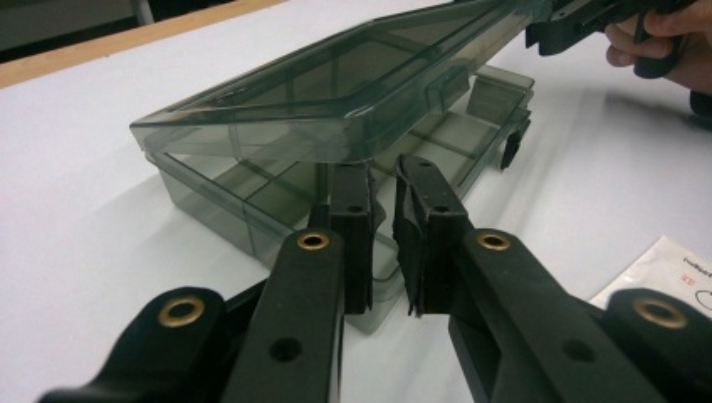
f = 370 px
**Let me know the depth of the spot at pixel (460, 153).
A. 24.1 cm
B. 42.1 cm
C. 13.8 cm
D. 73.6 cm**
A.

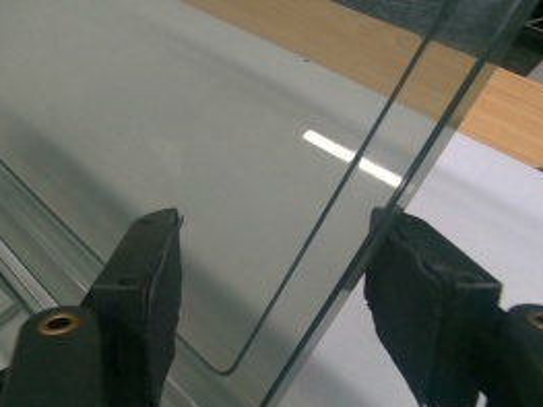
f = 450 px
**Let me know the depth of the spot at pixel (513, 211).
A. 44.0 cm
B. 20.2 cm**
B.

